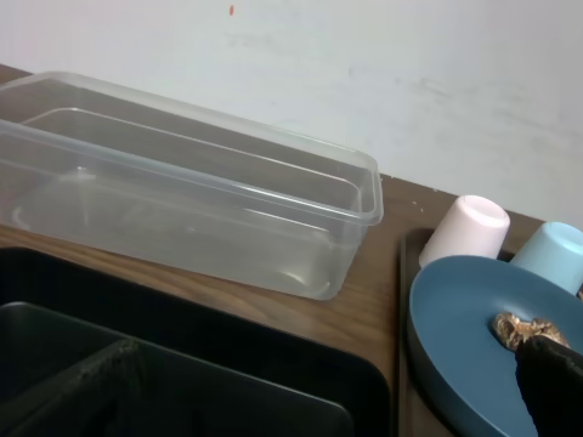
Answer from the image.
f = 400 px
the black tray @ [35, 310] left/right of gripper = Left.
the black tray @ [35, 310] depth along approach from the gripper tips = 13.9 cm.
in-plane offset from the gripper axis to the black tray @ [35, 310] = 20.0 cm to the left, 9.9 cm down.
